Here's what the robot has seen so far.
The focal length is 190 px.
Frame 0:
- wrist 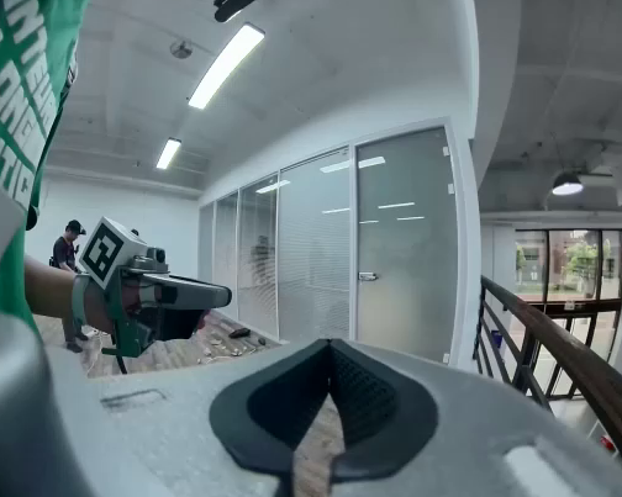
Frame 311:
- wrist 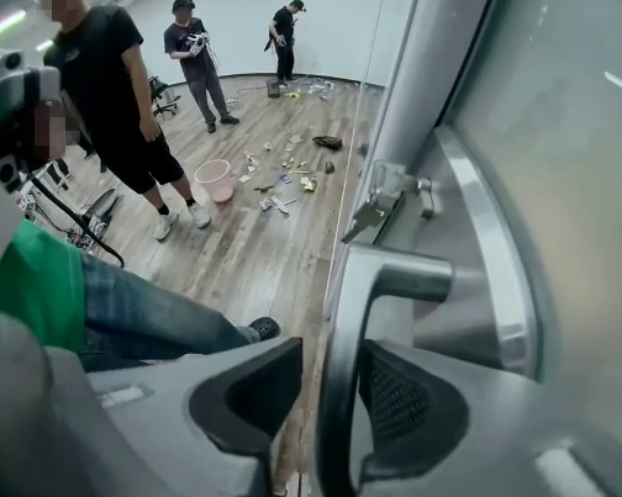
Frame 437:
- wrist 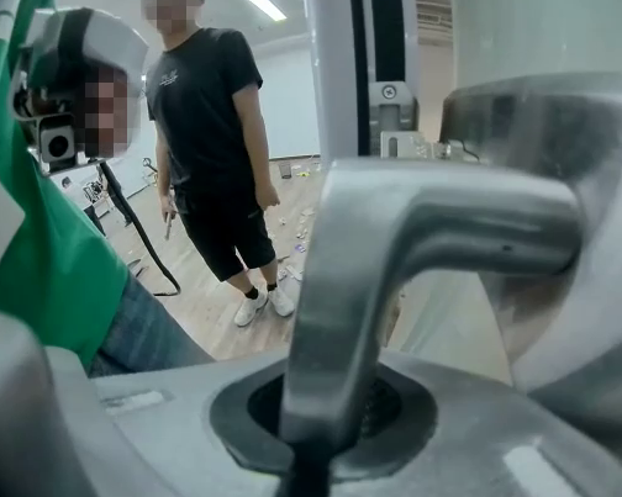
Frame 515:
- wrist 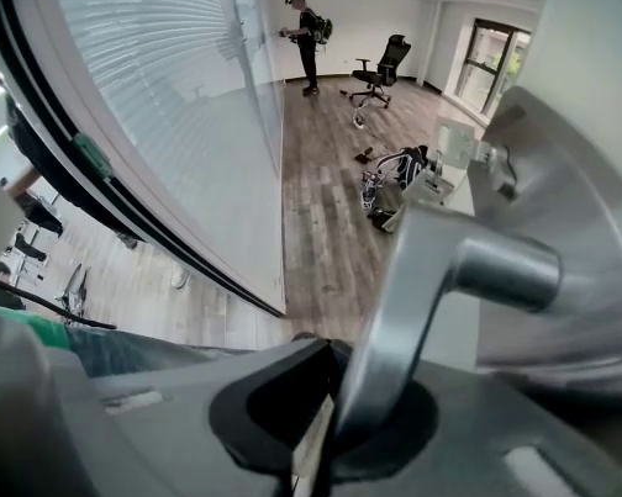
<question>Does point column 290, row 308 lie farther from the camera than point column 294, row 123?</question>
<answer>No</answer>
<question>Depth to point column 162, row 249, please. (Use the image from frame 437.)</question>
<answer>2.2m</answer>
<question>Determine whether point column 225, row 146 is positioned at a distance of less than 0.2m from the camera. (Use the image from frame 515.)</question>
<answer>No</answer>
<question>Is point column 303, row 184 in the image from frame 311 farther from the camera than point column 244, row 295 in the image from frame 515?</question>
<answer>Yes</answer>
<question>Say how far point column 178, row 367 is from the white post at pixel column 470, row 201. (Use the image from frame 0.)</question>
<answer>3.1m</answer>
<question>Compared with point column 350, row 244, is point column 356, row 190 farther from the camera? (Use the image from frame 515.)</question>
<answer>Yes</answer>
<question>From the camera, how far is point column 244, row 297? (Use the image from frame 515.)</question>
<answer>0.7m</answer>
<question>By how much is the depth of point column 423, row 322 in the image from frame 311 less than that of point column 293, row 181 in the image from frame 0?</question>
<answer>2.1m</answer>
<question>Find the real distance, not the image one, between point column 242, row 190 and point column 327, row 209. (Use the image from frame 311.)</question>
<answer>0.7m</answer>
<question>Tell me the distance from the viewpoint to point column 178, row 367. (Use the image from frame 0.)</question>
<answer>1.6m</answer>
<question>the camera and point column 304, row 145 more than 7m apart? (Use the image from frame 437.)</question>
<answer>No</answer>
